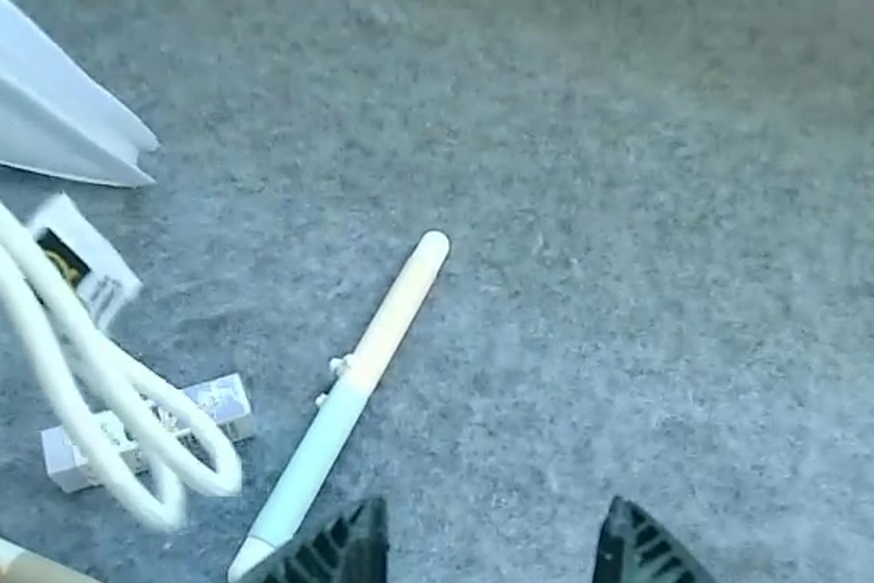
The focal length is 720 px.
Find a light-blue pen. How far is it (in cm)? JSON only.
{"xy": [343, 404], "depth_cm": 23.2}
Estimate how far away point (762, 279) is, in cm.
28.1
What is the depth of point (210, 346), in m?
0.25
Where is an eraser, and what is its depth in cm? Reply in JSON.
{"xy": [220, 398], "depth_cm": 22.4}
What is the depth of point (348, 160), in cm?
29.5
